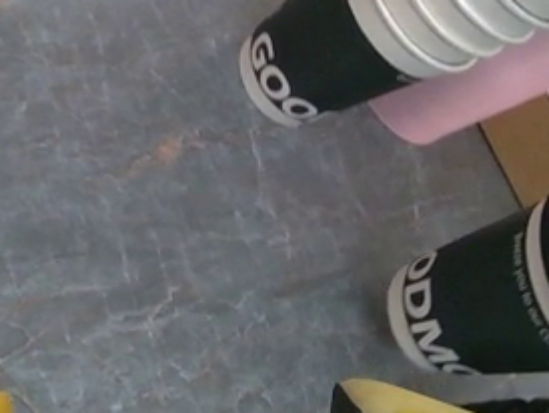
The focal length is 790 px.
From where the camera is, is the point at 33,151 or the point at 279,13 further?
the point at 279,13

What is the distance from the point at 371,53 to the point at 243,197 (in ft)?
0.33

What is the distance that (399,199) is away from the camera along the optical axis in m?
0.52

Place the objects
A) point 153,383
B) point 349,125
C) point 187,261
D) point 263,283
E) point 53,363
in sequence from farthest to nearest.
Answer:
point 349,125 → point 263,283 → point 187,261 → point 153,383 → point 53,363

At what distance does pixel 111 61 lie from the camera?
390 millimetres

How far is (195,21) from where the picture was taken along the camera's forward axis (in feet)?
1.45

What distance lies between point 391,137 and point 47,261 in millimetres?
277

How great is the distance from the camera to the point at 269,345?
40.7 centimetres

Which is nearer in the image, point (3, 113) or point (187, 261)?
point (3, 113)

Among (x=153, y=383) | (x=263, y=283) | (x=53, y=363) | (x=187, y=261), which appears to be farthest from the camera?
(x=263, y=283)

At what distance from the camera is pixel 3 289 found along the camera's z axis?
1.032 feet

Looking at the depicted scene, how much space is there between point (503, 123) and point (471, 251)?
0.740 ft

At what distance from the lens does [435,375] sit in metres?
0.49

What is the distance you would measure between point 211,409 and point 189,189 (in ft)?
0.35

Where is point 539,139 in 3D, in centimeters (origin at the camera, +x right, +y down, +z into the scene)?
(18.8, -4.9, 59.2)

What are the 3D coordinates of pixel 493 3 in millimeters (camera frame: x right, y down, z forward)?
(93, -88, 346)

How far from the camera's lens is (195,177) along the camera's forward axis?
405 mm

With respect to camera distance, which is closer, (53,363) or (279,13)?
(53,363)

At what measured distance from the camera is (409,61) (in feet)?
1.26

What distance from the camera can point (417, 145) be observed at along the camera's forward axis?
0.55 m

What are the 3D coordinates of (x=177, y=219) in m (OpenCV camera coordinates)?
(-0.048, 0.006, 0.389)

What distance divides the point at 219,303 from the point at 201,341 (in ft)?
0.07

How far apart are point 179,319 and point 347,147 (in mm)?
179
